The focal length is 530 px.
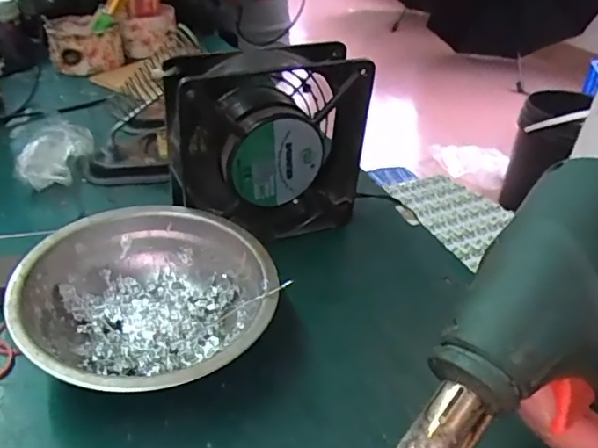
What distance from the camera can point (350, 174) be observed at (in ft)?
1.179

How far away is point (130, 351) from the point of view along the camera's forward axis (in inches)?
10.23

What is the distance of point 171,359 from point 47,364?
6.1 centimetres

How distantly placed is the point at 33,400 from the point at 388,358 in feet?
0.571

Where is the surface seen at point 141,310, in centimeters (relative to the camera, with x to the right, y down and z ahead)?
(-8.4, 4.6, 27.9)

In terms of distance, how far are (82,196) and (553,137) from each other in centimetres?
179.4

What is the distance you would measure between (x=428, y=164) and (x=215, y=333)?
2457 millimetres

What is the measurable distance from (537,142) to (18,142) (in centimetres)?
175.9

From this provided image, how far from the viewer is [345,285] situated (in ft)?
1.055

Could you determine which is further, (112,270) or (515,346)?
(112,270)

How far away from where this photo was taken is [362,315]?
302 millimetres

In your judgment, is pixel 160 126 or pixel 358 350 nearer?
pixel 358 350

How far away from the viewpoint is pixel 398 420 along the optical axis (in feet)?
0.814

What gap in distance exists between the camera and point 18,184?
0.401 m

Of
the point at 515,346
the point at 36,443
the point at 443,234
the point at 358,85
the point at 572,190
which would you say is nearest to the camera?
the point at 515,346

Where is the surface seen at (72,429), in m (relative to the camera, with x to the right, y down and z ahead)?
(-0.101, 0.092, 0.232)

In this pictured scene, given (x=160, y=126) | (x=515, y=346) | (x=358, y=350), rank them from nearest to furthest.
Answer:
(x=515, y=346)
(x=358, y=350)
(x=160, y=126)

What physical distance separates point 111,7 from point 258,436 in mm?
562

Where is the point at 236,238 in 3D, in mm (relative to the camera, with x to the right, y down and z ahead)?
(-36, 8, 299)

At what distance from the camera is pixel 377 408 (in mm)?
254

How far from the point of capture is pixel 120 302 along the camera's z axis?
0.288 meters

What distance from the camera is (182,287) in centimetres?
30.4

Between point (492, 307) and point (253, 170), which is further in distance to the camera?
point (253, 170)
